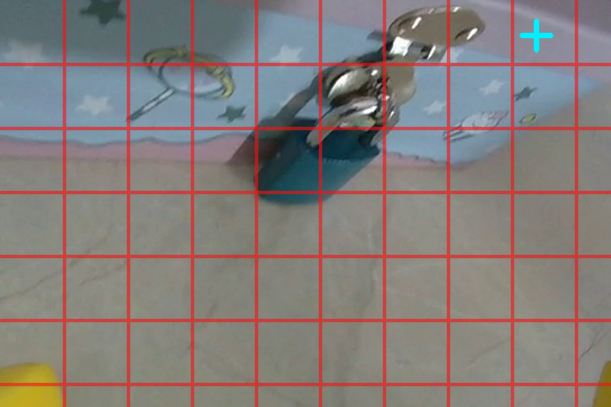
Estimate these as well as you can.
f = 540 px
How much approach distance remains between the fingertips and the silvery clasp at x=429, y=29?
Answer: 3.8 centimetres from the fingertips.
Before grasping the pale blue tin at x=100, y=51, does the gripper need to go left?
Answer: yep
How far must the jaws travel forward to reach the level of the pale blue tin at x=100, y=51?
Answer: Looks like 2.5 centimetres.
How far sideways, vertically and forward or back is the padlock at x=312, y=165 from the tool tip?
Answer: 0.3 centimetres to the left, 2.0 centimetres up and 5.2 centimetres forward from the fingertips.
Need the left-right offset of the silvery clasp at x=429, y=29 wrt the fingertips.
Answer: Should be 2.0 centimetres to the right.
